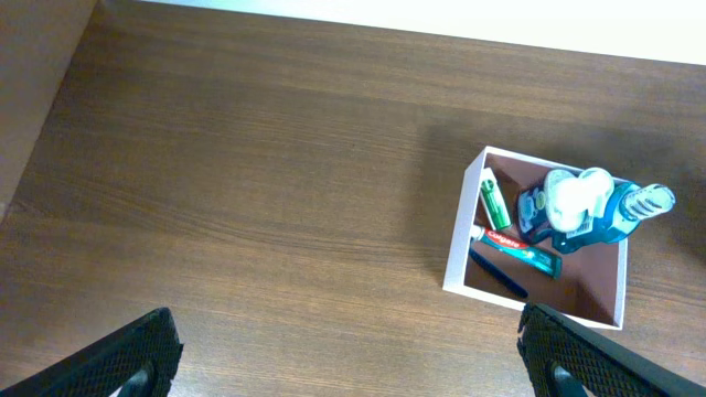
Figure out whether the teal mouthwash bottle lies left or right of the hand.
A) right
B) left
A) right
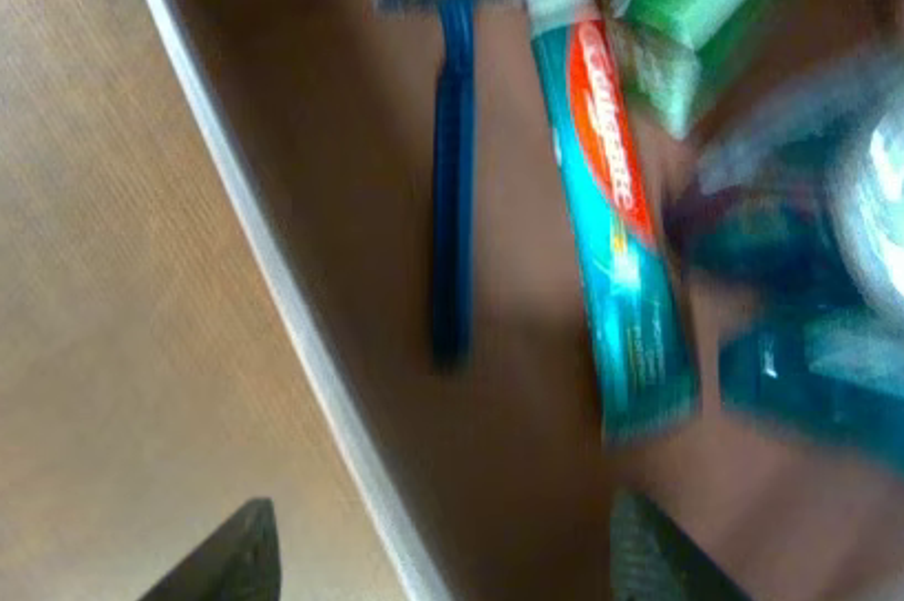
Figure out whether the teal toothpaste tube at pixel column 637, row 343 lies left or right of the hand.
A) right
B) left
A) right
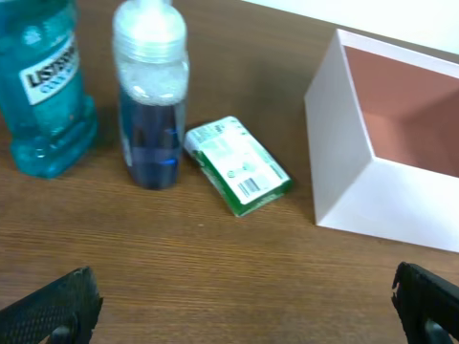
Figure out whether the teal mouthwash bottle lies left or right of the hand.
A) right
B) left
B) left
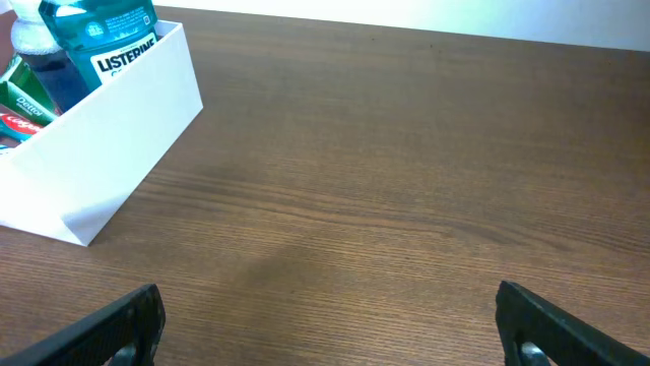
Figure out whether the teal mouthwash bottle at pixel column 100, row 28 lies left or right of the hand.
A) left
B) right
A) left
